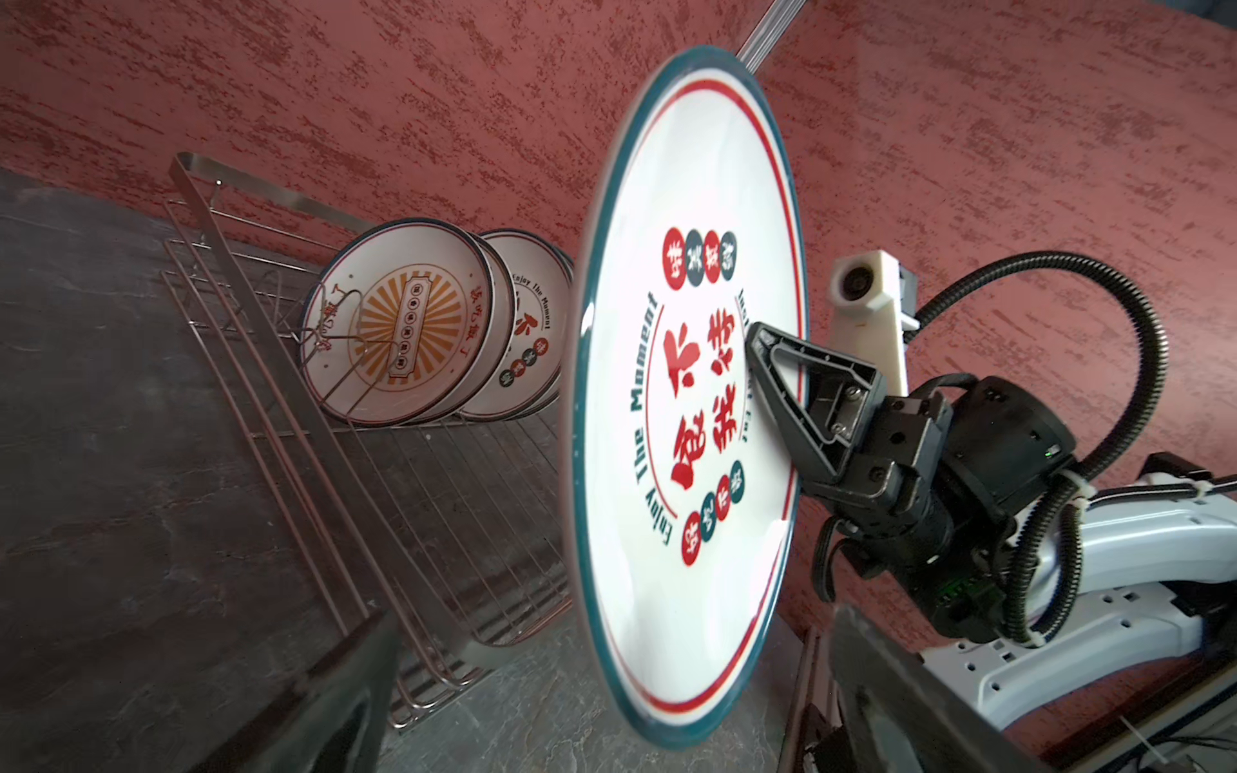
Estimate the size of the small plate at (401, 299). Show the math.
Real size ≈ 17.9 cm
Edge pixels: (337, 417), (454, 227)
Apparent size = √((454 − 337)² + (417 − 227)²) = 223 px
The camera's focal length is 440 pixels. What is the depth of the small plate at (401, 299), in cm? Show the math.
Distance from the camera = focal length × real size ÷ apparent size = 440 × 17.9 ÷ 223 = 35.3 cm
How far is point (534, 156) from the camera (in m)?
0.678
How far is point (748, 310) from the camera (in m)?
0.195
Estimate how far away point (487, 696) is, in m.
0.286
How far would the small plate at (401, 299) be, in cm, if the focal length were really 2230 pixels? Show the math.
Distance from the camera = focal length × real size ÷ apparent size = 2230 × 17.9 ÷ 223 = 179.0 cm
